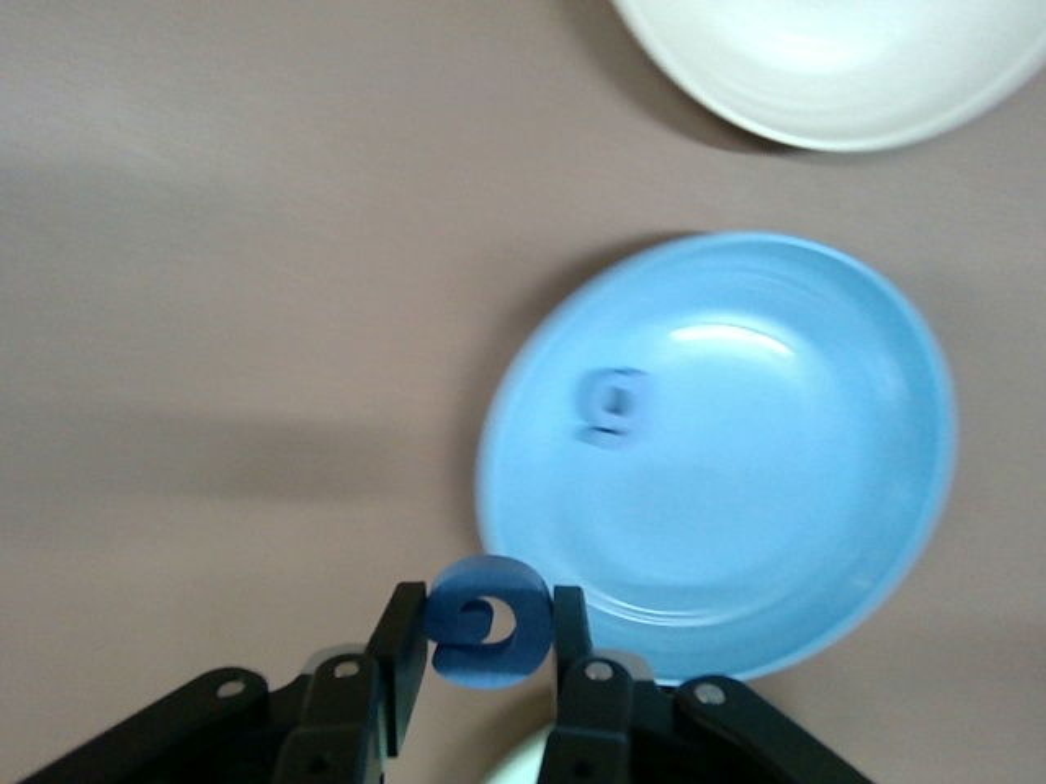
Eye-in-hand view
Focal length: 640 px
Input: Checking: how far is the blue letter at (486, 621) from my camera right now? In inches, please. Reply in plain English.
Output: In this image, the depth of the blue letter at (486, 621) is roughly 6 inches.
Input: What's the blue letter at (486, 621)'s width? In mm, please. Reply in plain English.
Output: To fit around the blue letter at (486, 621), the fingers should spread 30 millimeters.
